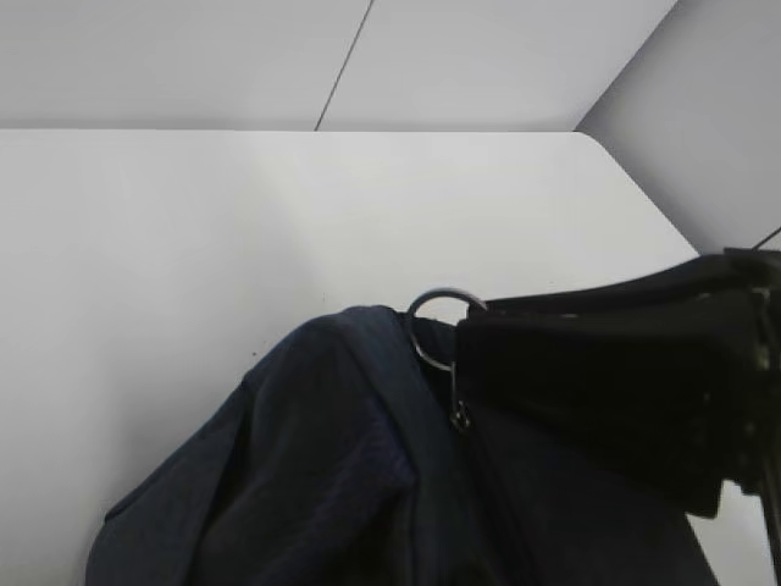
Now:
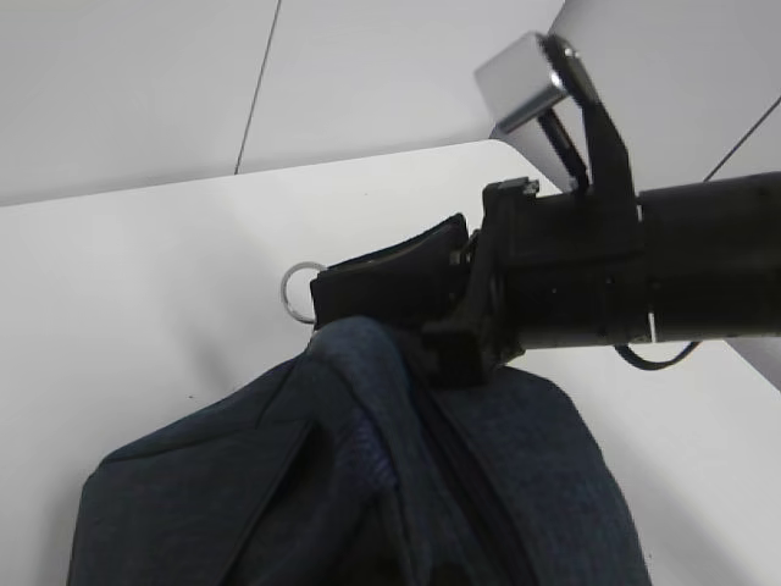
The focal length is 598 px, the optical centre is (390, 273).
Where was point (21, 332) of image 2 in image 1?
[79, 266]
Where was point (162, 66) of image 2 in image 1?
out of view
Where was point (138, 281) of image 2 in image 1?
[204, 230]
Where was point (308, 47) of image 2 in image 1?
out of view
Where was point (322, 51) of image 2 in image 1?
[430, 7]
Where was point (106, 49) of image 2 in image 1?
out of view
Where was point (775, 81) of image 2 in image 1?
out of view
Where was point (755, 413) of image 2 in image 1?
out of view
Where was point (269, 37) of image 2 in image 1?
out of view
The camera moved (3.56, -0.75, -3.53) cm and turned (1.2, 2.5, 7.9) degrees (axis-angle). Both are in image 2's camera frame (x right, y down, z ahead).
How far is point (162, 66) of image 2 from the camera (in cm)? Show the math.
In image 1: out of view, so can't triangulate
Depth by eye ≈ 38.0 cm
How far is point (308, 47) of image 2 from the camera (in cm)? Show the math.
In image 1: out of view, so can't triangulate
Depth by eye ≈ 44.0 cm
